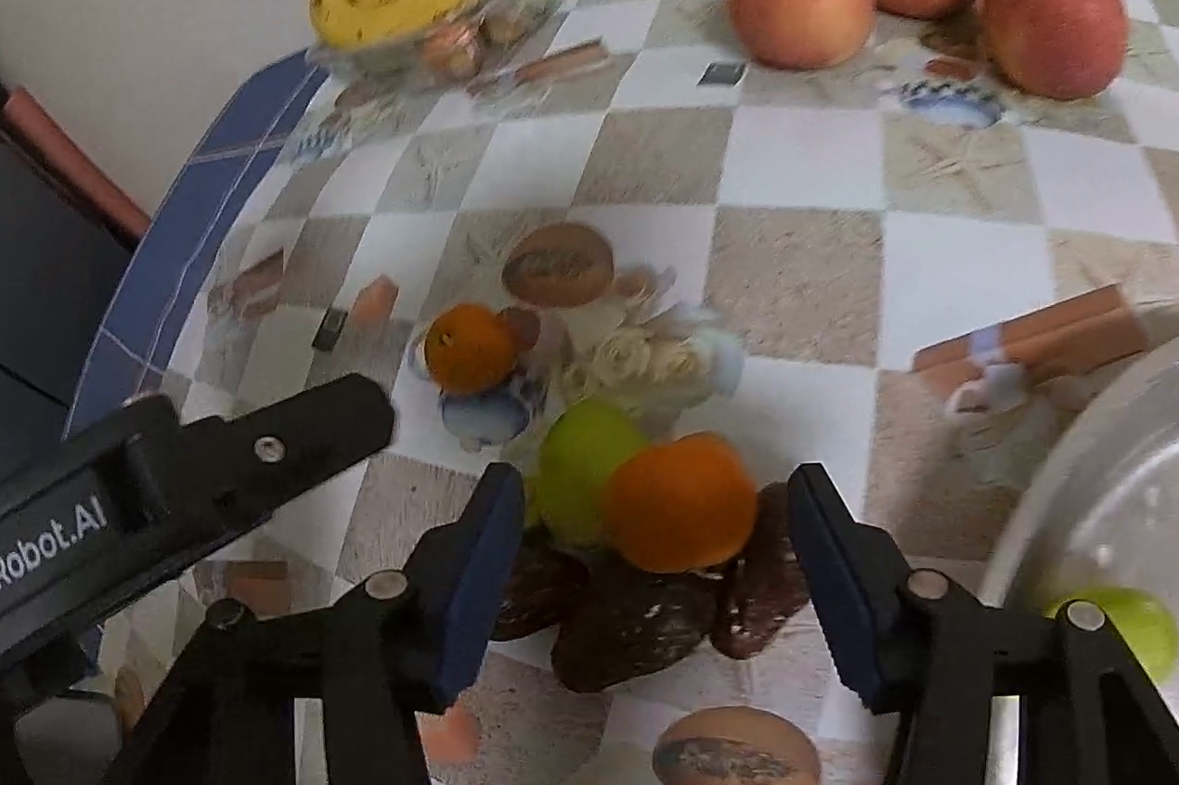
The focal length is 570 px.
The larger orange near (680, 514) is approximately 3.9 centimeters in width.
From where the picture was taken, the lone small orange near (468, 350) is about 20.7 centimeters away.
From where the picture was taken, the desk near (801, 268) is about 20.8 centimeters away.
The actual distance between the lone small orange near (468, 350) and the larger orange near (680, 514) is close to 11.4 centimeters.
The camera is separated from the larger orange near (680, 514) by 13.0 centimeters.
